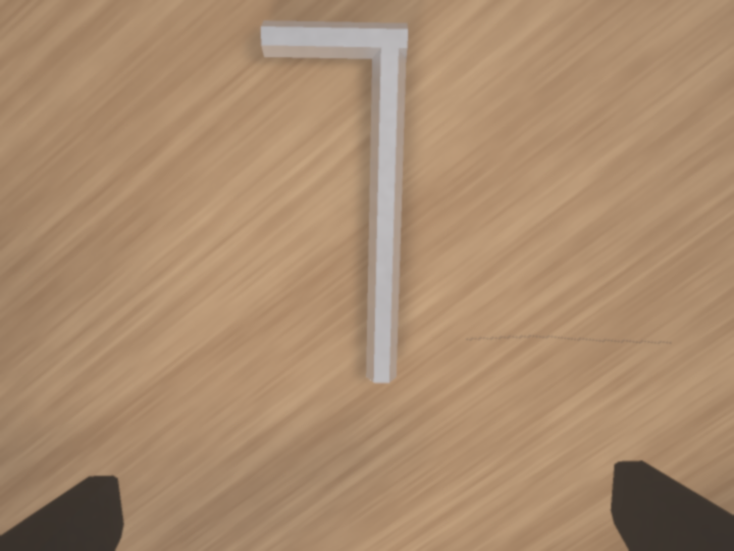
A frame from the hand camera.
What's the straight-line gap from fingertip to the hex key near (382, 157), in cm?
About 7.5 centimetres
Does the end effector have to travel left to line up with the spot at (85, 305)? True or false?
True
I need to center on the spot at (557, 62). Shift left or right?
Right
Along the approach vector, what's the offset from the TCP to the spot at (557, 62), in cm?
About 5.4 centimetres
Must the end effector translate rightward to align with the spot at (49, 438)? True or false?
False
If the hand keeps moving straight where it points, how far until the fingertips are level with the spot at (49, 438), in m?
About 0.055 metres
